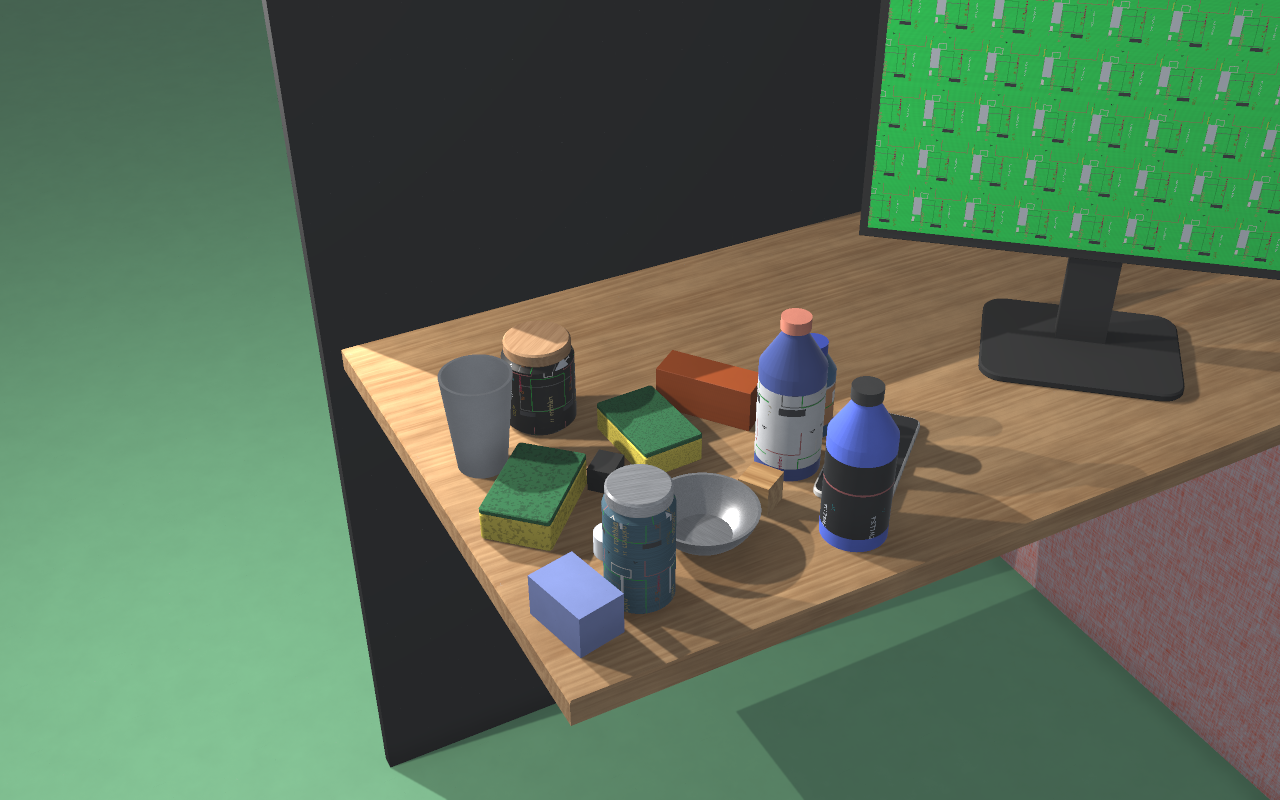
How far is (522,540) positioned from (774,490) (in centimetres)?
24.8

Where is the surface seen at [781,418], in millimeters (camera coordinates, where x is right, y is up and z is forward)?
(138, -18, 1364)

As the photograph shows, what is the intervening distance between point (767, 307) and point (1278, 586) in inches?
32.72

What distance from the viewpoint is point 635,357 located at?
159.3cm

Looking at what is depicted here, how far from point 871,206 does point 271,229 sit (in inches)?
89.05

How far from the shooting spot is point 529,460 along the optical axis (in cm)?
137.5

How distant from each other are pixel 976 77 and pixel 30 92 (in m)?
3.56

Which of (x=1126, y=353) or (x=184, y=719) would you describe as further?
(x=184, y=719)

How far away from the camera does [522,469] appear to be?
1.36 m

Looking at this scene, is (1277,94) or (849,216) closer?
(1277,94)

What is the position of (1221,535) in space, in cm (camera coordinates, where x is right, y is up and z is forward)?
(81.8, -19.1, 197.0)

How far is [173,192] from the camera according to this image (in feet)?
11.96

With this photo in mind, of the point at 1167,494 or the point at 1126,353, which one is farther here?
the point at 1167,494

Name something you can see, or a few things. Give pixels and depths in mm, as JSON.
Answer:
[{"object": "jar", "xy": [640, 536], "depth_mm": 1191}, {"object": "bottle", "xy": [791, 399], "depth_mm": 1348}]

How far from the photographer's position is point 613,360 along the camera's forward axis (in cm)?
158.8

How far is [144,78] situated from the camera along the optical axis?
4281 millimetres

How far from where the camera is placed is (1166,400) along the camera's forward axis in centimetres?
151.2

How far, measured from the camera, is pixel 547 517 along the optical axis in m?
1.30
